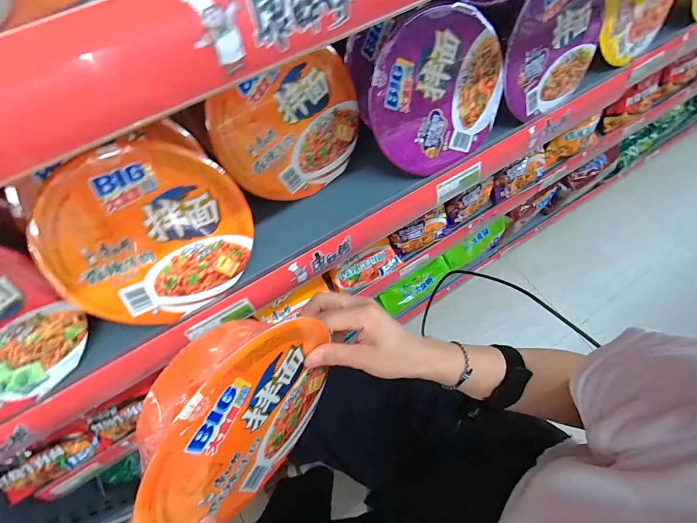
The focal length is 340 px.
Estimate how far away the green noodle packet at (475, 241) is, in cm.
92.4
